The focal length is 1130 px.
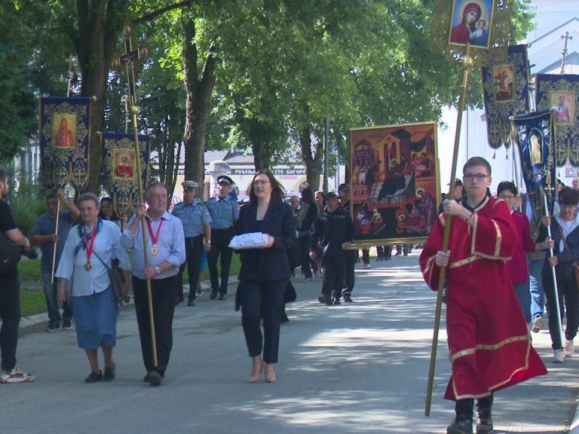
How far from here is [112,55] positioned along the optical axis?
64.8 ft

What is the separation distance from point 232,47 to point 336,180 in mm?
32354

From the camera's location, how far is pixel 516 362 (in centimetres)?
694

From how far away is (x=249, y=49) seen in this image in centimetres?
2390

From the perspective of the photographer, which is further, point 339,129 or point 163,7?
point 339,129

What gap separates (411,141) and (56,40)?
9.10 meters

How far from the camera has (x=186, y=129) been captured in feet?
85.3

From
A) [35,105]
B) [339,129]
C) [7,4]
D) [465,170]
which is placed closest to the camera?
[465,170]

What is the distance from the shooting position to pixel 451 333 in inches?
274

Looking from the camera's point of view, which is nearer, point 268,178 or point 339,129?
point 268,178

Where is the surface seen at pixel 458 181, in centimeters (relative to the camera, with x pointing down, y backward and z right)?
(-56, -1749, 264)

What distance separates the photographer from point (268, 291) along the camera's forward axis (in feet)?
32.2

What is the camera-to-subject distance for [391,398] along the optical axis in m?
8.81

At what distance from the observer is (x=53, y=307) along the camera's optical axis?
46.4 ft

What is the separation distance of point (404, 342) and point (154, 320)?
3549 mm

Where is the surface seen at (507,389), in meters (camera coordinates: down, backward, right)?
(1.44, -9.33, 1.82)

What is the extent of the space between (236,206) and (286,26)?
16.7 ft

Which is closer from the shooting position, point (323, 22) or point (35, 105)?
point (323, 22)

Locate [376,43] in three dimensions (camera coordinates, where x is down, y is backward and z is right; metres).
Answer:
(-4.70, -30.39, 2.35)

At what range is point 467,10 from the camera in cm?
875

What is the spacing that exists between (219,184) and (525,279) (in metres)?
8.45

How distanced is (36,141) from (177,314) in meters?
26.9

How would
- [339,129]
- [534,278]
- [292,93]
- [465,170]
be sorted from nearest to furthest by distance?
[465,170] → [534,278] → [292,93] → [339,129]
